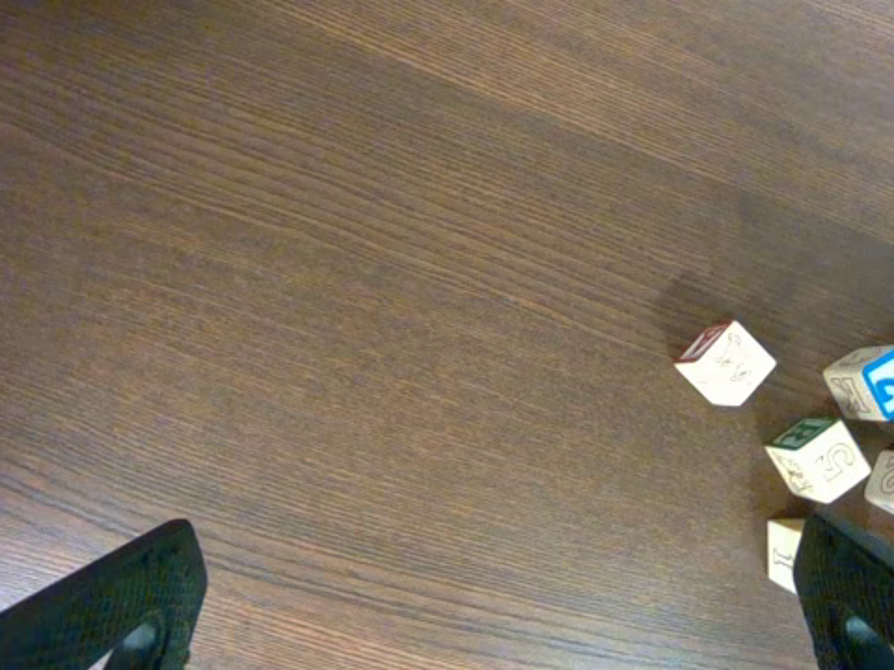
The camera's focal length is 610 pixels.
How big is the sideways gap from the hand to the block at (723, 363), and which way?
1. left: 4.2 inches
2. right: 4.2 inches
2. right: 4.2 inches
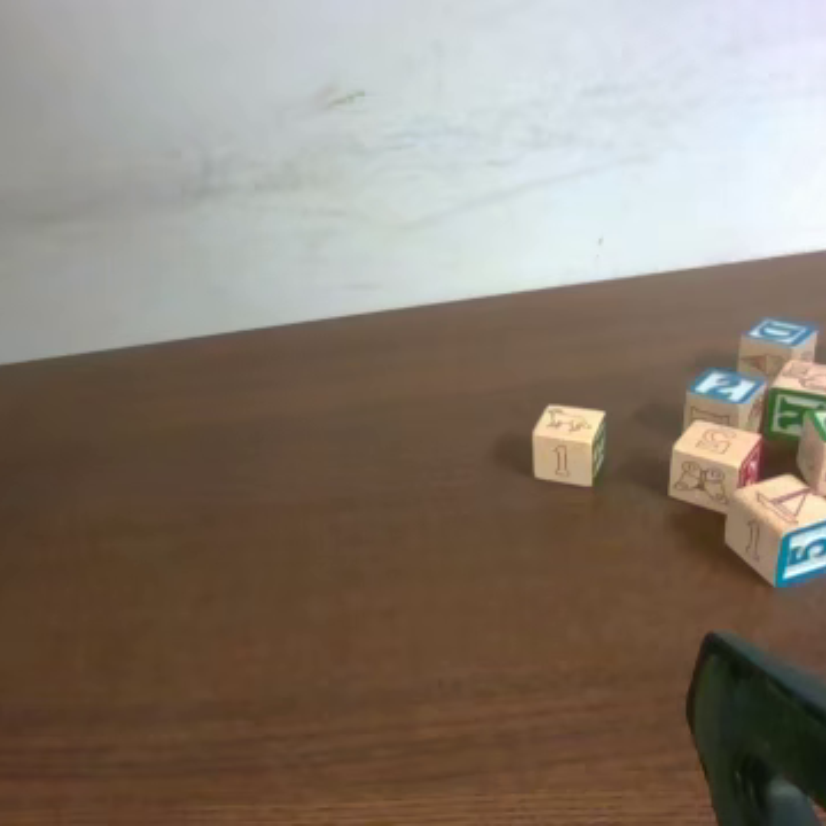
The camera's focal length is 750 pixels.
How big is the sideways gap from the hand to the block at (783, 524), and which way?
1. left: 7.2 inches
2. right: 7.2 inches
2. right: 7.2 inches
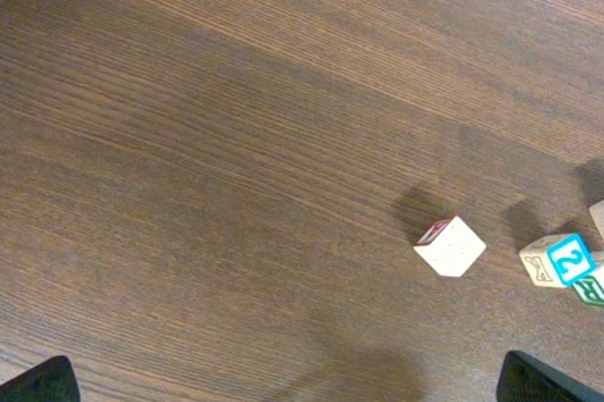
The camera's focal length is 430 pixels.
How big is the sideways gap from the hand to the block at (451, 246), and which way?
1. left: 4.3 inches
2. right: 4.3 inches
2. right: 4.3 inches
